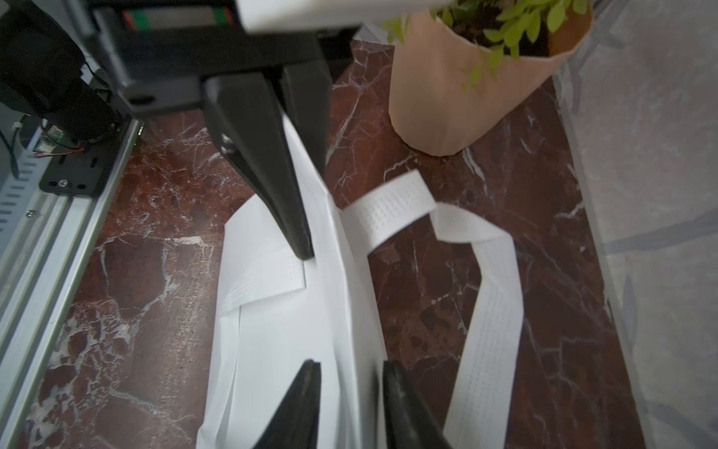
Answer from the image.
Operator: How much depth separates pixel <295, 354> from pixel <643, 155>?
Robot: Pixel <643, 155> sits 224 millimetres further back.
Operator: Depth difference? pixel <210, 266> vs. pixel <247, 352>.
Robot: Roughly 137 millimetres farther from the camera.
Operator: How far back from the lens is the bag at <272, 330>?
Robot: I'd estimate 166 millimetres.
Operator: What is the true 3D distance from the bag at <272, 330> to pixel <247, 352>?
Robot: The distance is about 42 millimetres.
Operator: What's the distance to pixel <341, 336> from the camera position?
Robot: 91 millimetres.
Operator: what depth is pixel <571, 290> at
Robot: Its depth is about 362 millimetres.
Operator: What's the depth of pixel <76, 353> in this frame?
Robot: 283 millimetres, roughly.
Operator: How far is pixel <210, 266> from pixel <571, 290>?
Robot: roughly 502 millimetres
